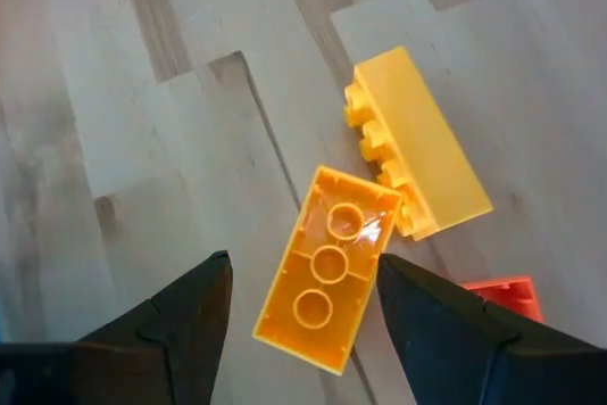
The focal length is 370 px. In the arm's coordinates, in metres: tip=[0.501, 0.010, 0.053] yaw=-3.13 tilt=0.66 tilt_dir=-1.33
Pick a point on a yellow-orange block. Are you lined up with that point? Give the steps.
Yellow-orange block: at (326, 269)
Going straight down, the gripper lands at: (312, 275)
Offset right in the picture ≈ 0.005 m
Offset up in the picture ≈ 0.003 m
Picture right, in the arm's axes = (cos(yaw), sin(yaw)) = (cos(-3.13), sin(-3.13)) = (-1.000, -0.012)
Picture up, in the arm's axes = (-sin(yaw), cos(yaw)) = (0.012, -1.000)
Move = offset right × picture right + offset up × picture up = 0.005 × (-1.000, -0.012) + 0.003 × (0.012, -1.000) = (-0.005, -0.003) m
Target = tip + move = (0.501, 0.010) + (-0.005, -0.003) = (0.496, 0.007) m
Length of the move = √((-0.005)² + (-0.003)²) = 0.006 m
Lined up (within 0.02 m)? 0.006 < 0.02, so yes
